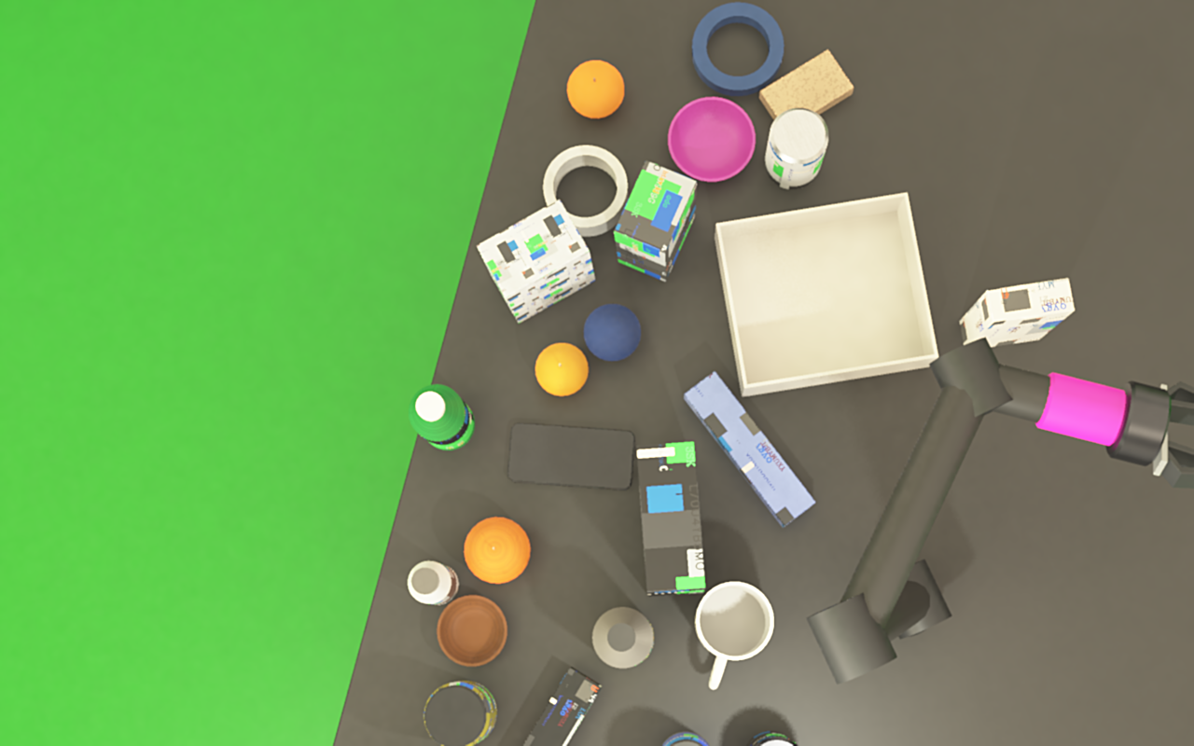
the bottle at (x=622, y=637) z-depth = 1.87 m
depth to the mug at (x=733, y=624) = 2.03 m
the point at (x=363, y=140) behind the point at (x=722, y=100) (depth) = 0.88 m
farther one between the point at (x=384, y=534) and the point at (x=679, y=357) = The point at (x=384, y=534)
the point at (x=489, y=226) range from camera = 2.12 m
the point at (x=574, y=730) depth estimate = 1.99 m
